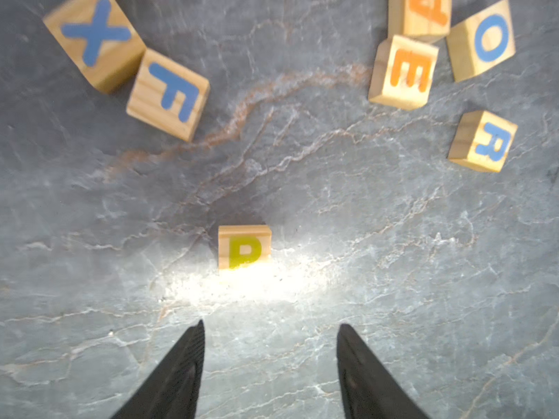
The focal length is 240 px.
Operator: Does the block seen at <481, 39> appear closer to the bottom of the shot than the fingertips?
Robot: no
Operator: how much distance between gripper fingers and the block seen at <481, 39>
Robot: 19.5 cm
